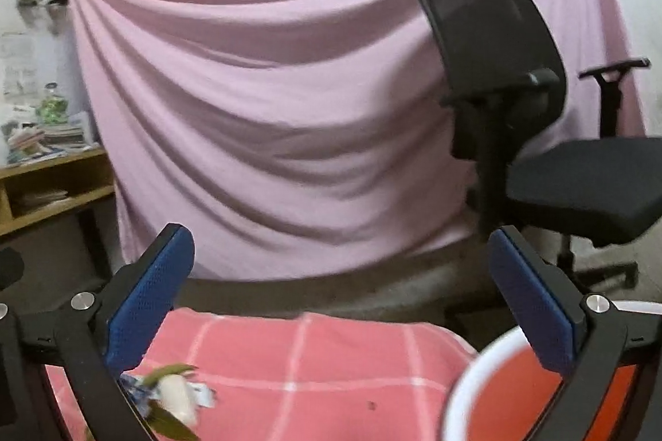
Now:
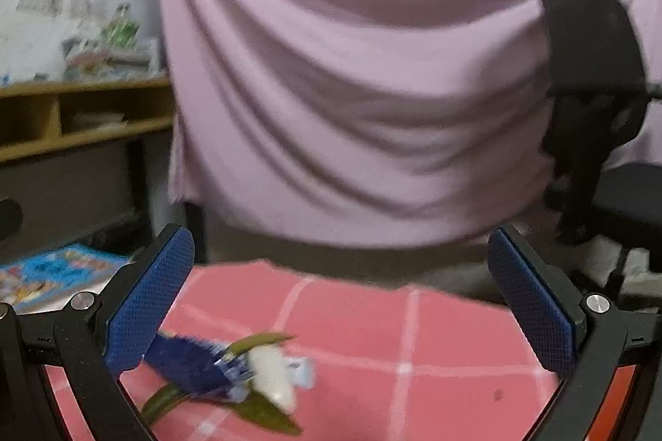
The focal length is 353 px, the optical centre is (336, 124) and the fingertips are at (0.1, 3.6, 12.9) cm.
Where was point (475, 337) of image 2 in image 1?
[357, 354]
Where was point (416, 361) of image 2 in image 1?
[301, 379]
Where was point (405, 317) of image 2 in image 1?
[294, 342]
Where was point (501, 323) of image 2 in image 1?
[383, 339]
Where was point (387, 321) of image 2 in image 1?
[278, 347]
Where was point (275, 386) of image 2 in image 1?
[180, 406]
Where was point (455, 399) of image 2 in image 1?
[332, 411]
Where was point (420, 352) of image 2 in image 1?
[305, 371]
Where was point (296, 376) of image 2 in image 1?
[199, 398]
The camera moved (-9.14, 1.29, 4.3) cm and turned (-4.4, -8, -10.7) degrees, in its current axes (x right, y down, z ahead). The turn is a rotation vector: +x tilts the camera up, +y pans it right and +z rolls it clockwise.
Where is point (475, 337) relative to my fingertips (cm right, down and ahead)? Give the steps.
In image 1: (357, 354)
Lens distortion: too large to triangulate
Depth ~ 23.0 cm
Right of the camera ~ 11.2 cm
Down from the camera ~ 17.1 cm
Offset = (right, down, depth) - fingertips = (11.2, 17.1, 23.0) - (0.1, 3.6, 12.9) = (11.1, 13.5, 10.1) cm
If I closed now, would that point be between the fingertips? no
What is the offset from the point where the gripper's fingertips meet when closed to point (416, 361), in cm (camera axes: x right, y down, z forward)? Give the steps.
In image 1: (301, 379)
Lens distortion: too large to triangulate
Depth ~ 21.0 cm
Right of the camera ~ 5.9 cm
Down from the camera ~ 17.3 cm
Offset = (right, down, depth) - fingertips = (5.9, 17.3, 21.0) - (0.1, 3.6, 12.9) = (5.8, 13.7, 8.1) cm
If I closed now, would that point be between the fingertips? no
